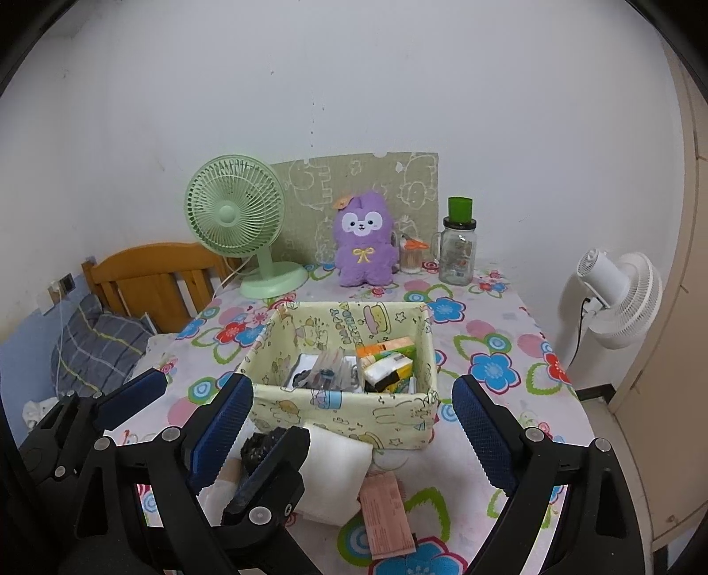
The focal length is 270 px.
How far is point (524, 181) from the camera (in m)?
0.545
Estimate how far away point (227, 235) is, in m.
0.482
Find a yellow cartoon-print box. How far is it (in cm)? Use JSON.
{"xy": [382, 420], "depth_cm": 23.1}
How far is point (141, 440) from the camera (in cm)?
26.6
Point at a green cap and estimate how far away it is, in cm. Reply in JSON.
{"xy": [458, 206], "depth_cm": 49.2}
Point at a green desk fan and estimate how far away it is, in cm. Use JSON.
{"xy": [234, 200], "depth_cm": 44.4}
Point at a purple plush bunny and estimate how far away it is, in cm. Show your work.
Location: (367, 256)
Edge pixels: (336, 241), (390, 237)
Size in pixels = sqrt((390 - 336)^2 + (241 - 237)^2) = 54 px
Real size ≈ 12.1 cm
Distance from the camera = focal length * real size / size in pixels = 270 * 12.1 / 54 = 60.5 cm
